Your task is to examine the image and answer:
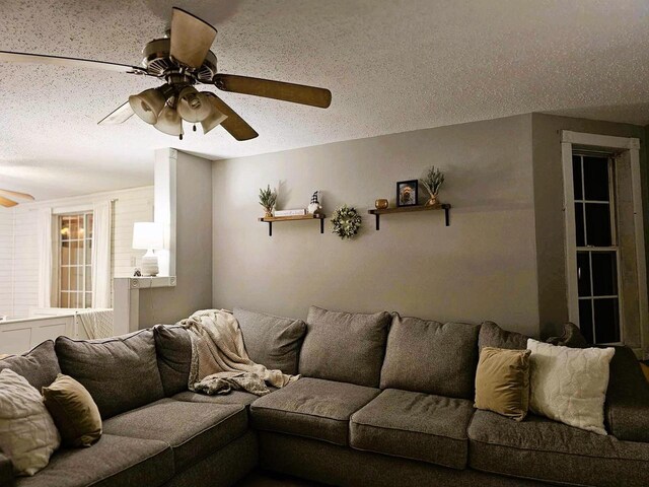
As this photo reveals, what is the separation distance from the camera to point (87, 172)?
203 inches

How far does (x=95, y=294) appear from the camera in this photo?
6375 mm

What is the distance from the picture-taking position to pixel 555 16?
1991 mm

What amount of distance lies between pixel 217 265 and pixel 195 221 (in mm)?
533

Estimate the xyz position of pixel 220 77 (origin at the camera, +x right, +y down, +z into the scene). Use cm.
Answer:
(-47, -75, 197)

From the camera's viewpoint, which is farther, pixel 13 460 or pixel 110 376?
pixel 110 376

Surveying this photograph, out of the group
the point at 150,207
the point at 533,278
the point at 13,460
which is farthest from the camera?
the point at 150,207

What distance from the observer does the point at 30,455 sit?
6.48 ft

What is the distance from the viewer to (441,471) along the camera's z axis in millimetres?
2449

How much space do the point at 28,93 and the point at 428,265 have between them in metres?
3.11

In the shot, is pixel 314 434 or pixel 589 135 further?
pixel 589 135

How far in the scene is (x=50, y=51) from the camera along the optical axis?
2232 mm

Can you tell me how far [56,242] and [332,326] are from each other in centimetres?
563

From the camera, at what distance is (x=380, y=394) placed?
3102 mm

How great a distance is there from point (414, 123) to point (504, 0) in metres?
1.69

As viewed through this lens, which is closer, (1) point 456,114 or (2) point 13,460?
(2) point 13,460

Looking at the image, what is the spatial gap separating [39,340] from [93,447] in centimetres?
332

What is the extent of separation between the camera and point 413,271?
3691 mm

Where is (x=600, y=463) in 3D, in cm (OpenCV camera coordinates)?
(137, 109, 216)

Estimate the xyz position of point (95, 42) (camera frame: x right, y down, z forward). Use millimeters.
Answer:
(-1137, -1001, 2160)

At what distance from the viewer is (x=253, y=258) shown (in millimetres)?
4469

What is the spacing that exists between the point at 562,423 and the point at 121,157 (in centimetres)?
443

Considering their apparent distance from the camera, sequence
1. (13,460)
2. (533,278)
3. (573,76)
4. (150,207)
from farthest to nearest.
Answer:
1. (150,207)
2. (533,278)
3. (573,76)
4. (13,460)
